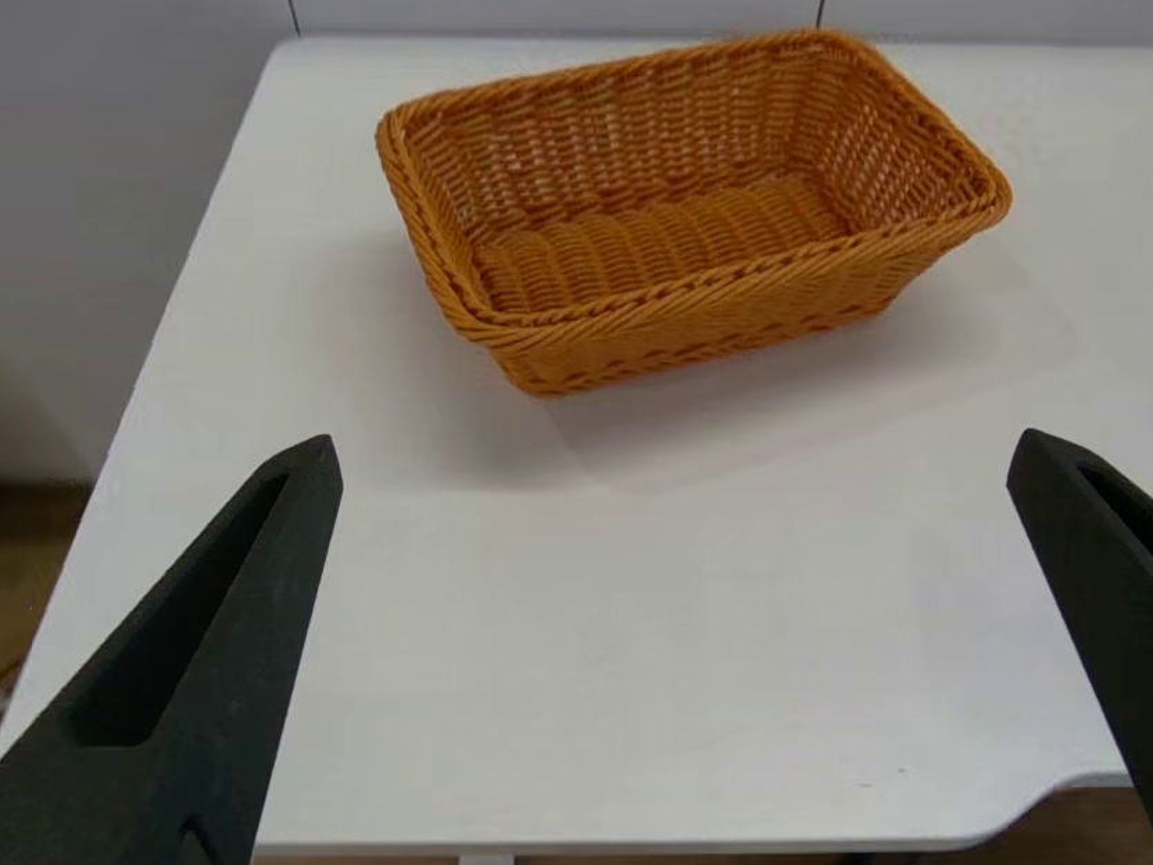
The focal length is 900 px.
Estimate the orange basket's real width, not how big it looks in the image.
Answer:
17.9 cm
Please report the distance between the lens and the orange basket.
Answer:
56.1 cm
